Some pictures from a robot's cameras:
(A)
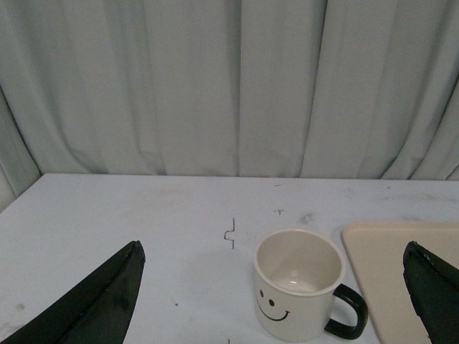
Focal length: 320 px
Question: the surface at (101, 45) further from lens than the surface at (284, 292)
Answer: Yes

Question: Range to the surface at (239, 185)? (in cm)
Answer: ~60.5 centimeters

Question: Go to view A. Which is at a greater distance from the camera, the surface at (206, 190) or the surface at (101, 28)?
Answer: The surface at (206, 190)

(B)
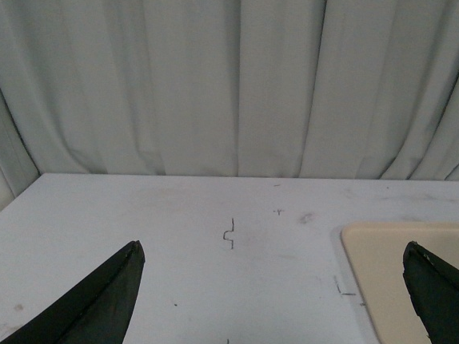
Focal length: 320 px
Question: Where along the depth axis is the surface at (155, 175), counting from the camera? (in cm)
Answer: ~64.2 centimeters

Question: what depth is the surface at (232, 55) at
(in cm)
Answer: ~49.2 centimeters

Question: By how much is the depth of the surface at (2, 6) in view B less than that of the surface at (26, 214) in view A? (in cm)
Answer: 8.6 centimeters

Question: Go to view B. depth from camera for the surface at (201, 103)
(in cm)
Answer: ~53.3 centimeters

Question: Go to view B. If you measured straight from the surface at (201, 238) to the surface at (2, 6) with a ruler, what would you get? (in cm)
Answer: ~43.6 centimeters

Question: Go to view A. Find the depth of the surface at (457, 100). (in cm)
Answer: ~50.3 centimeters

